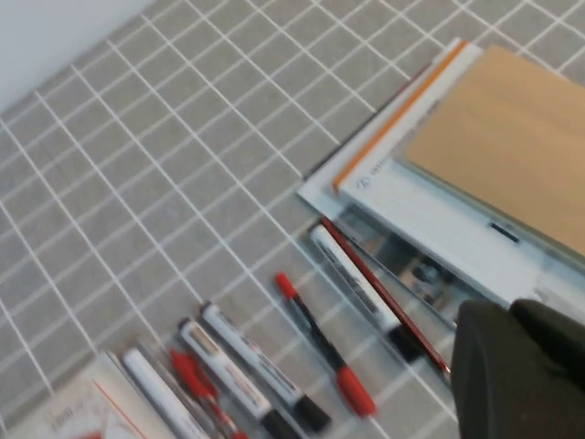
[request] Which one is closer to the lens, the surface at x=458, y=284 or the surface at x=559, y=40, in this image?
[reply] the surface at x=458, y=284
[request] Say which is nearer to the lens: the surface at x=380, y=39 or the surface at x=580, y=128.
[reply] the surface at x=580, y=128
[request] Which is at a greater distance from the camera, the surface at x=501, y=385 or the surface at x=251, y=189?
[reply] the surface at x=251, y=189
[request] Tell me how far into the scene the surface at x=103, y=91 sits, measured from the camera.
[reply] 59.6 centimeters
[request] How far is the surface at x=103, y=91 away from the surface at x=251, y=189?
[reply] 21.0 centimeters
